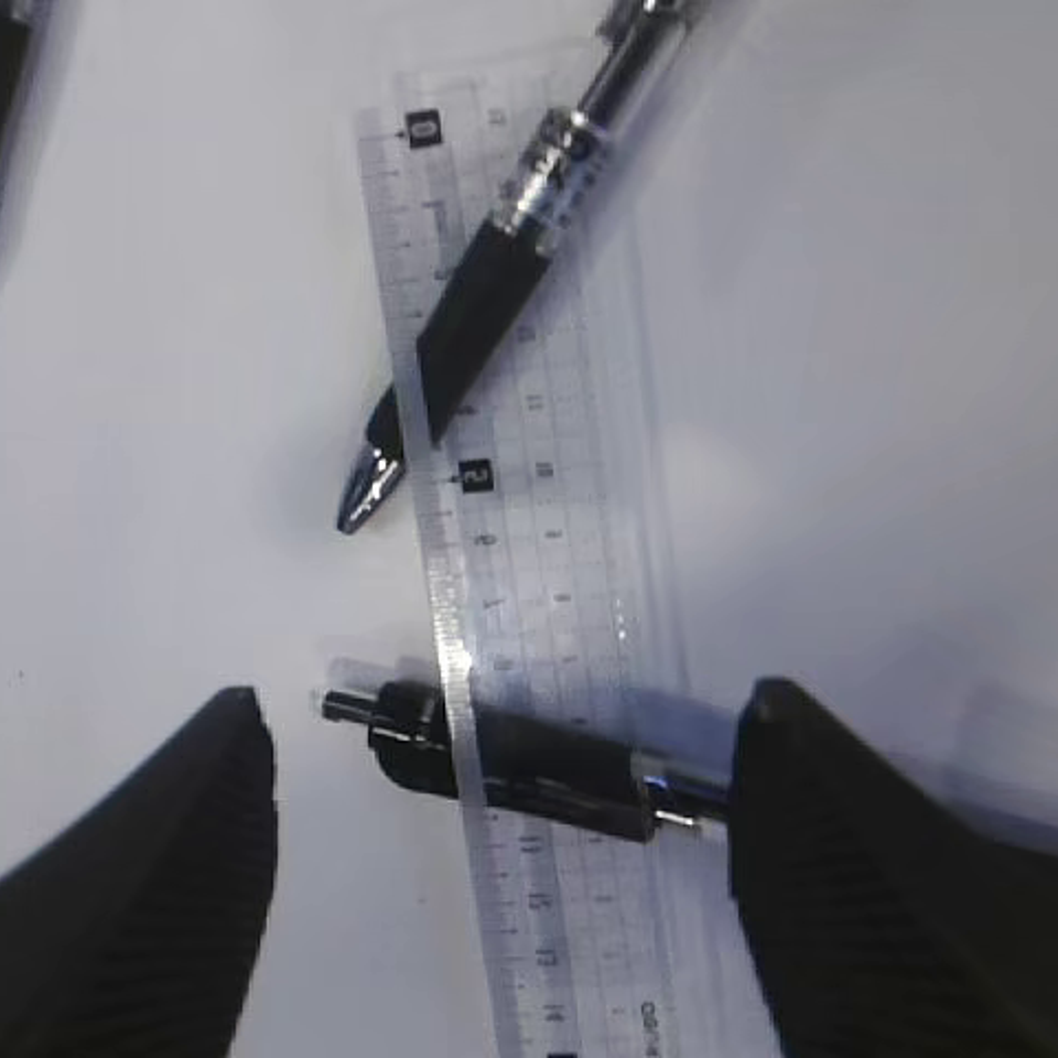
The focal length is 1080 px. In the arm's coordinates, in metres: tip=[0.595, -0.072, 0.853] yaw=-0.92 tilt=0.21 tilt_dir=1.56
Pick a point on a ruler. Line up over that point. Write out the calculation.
Ruler: at (532, 530)
Where the gripper would land: (544, 549)
Gap right in the picture ≈ -0.002 m
Gap up in the picture ≈ 0.004 m
Picture right, in the arm's axes = (cos(yaw), sin(yaw)) = (cos(-0.92), sin(-0.92)) = (0.606, -0.796)
Picture up, in the arm's axes = (-sin(yaw), cos(yaw)) = (0.796, 0.606)
Move = gap right × picture right + gap up × picture up = -0.002 × (0.606, -0.796) + 0.004 × (0.796, 0.606) = (0.002, 0.004) m
Target = tip + move = (0.595, -0.072) + (0.002, 0.004) = (0.597, -0.068) m
Length of the move = √(0.002² + 0.004²) = 0.004 m
Lined up already (within 0.02 m)? 0.004 < 0.02, so yes
